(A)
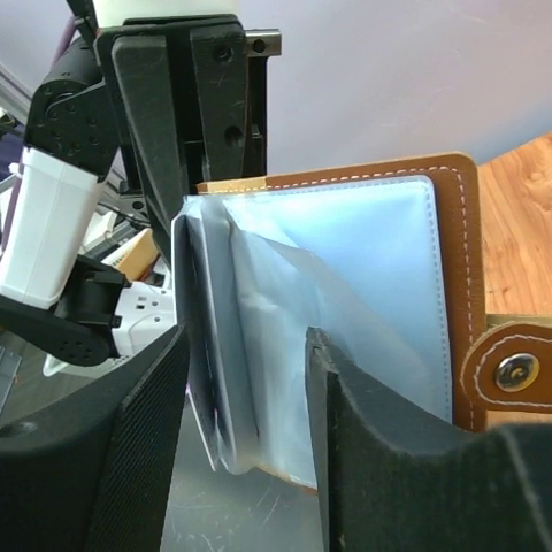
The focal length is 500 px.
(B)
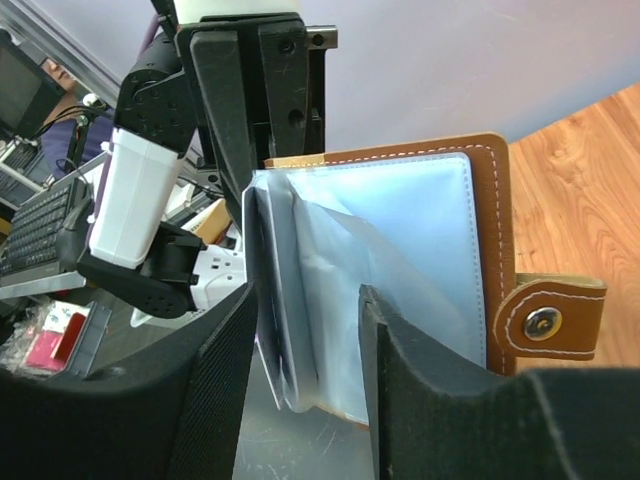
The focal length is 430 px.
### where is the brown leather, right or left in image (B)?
right

